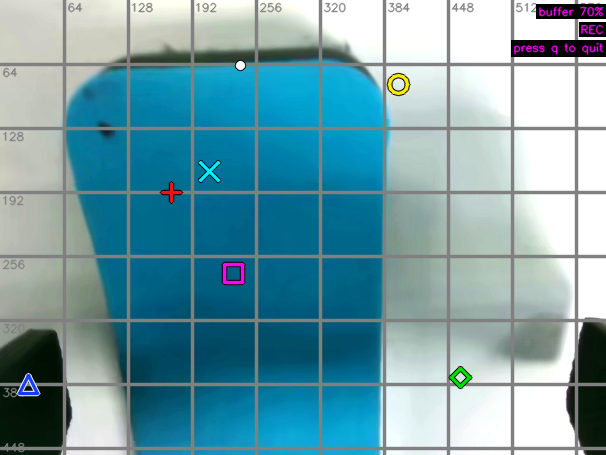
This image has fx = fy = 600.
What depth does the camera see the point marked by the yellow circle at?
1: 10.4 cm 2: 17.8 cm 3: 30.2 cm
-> 1
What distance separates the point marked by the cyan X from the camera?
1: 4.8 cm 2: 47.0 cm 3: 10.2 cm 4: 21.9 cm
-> 3
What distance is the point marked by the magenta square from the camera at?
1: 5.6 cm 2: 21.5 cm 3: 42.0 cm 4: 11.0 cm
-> 4
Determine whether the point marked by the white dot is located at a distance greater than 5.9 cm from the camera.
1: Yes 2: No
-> 1
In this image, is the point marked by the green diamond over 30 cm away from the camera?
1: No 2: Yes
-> 1
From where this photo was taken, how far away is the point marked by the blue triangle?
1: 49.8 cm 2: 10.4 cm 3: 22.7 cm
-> 2
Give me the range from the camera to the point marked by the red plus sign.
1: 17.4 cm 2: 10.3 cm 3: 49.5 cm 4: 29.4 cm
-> 2
